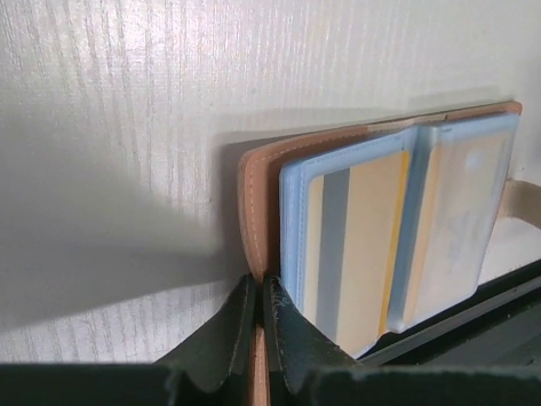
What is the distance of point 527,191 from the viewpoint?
0.759 ft

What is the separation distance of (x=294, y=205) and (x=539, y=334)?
306 millimetres

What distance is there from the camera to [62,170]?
108 millimetres

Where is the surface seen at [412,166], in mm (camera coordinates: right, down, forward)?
(56, -14, 179)

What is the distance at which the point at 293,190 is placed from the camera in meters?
0.136

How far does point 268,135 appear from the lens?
14.0 cm

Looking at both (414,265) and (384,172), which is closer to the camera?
(384,172)

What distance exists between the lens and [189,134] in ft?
0.407

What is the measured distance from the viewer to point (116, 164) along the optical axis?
0.115m

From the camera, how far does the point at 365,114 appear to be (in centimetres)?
16.1

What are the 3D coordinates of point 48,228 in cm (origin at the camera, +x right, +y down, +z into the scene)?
(-5.6, 0.6, 11.1)

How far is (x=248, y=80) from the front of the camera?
129 mm

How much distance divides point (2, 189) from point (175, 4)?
6.0cm

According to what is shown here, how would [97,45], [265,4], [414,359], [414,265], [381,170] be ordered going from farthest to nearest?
[414,359] > [414,265] > [381,170] > [265,4] > [97,45]

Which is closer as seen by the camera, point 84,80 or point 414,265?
point 84,80

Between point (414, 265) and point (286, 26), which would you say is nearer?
point (286, 26)

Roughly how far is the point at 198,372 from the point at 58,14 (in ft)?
0.262

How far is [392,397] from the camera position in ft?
0.101

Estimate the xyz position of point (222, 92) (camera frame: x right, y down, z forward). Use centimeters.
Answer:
(-1.3, -3.0, 12.5)

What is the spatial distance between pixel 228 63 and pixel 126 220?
2.00 inches

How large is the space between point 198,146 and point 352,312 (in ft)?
0.318

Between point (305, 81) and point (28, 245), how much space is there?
91mm

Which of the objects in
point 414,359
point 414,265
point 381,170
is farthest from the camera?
point 414,359
